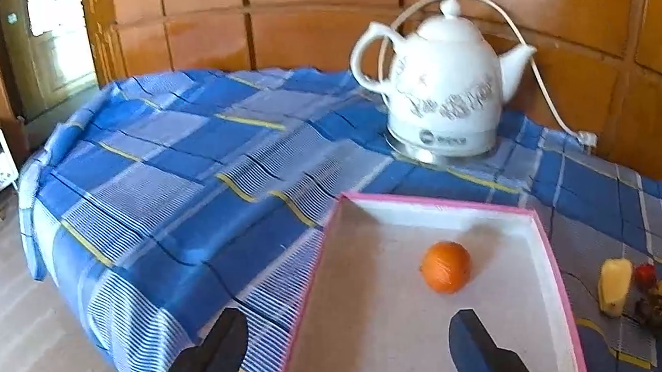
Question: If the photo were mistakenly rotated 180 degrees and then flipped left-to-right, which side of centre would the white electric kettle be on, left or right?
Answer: right

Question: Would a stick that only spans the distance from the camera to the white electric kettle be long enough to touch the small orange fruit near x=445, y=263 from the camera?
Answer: yes

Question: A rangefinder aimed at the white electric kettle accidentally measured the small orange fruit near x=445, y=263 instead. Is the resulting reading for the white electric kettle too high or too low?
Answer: too low

